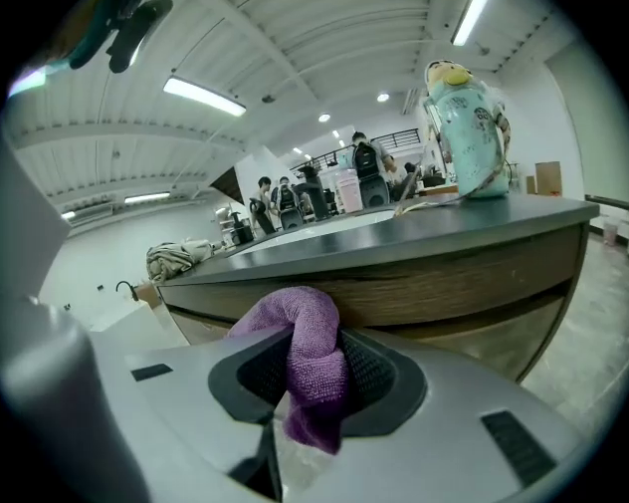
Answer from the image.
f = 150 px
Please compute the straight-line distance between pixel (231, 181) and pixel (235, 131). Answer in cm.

A straight line from pixel (231, 181) to pixel (235, 131) would be 178.8 centimetres long.

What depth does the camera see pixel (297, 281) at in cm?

The distance between the lens and pixel (297, 281) is 11.3 centimetres.

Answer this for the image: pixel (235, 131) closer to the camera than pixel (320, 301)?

No.

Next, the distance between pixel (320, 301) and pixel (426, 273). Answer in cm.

In the real scene, pixel (320, 301) and pixel (426, 273) are separated by 7.0 centimetres, point to point.

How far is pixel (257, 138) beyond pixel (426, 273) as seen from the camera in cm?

The depth gap between pixel (426, 273) and the farther pixel (257, 138) is 264.7 centimetres.

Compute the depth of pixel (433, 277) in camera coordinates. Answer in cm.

Looking through the camera, pixel (433, 277) is about 7.7 centimetres away.

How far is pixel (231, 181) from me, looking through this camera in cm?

The range from the camera to pixel (231, 181) is 385.3 centimetres.

